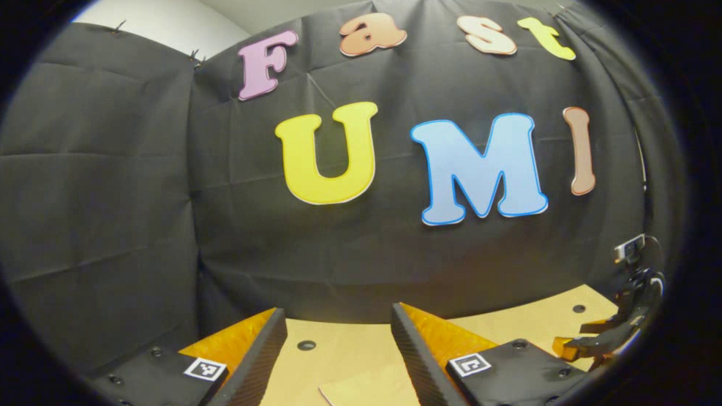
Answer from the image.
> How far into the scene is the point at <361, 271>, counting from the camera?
around 687 millimeters
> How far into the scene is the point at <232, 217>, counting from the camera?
around 780 millimeters
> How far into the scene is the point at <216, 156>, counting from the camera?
around 806 millimeters
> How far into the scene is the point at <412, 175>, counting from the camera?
around 670 millimeters
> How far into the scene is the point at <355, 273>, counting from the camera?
around 689 millimeters
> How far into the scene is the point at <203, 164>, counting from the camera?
around 815 millimeters
